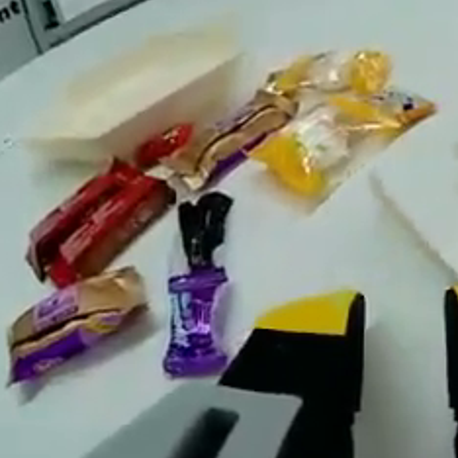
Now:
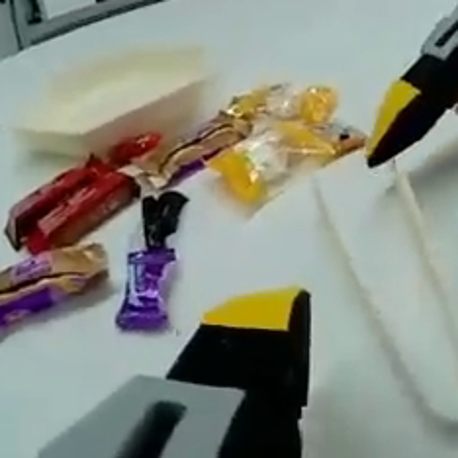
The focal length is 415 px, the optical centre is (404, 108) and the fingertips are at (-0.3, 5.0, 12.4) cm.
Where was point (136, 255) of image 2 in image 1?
[178, 280]
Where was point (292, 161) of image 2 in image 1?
[352, 141]
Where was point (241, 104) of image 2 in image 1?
[281, 80]
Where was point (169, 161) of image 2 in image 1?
[205, 156]
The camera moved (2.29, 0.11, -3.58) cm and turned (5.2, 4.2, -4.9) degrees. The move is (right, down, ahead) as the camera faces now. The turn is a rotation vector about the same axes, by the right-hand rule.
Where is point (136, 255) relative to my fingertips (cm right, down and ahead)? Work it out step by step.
In image 1: (178, 280)
Lens distortion: too large to triangulate
Estimated depth ≈ 15.9 cm
Right of the camera ≈ -12.9 cm
Down from the camera ≈ 7.0 cm
From the fingertips = (right, down, depth) - fingertips = (-12.9, 7.0, 15.9) - (-0.3, 5.0, 12.4) = (-12.6, 2.0, 3.5) cm
Is that point where the fingertips would close? no
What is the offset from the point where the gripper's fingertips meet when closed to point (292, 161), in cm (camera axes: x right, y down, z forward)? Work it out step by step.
In image 1: (352, 141)
Lens distortion: too large to triangulate
Estimated depth ≈ 24.8 cm
Right of the camera ≈ -6.9 cm
Down from the camera ≈ 3.2 cm
From the fingertips = (right, down, depth) - fingertips = (-6.9, 3.2, 24.8) - (-0.3, 5.0, 12.4) = (-6.6, -1.8, 12.4) cm
Is that point where the fingertips would close? no
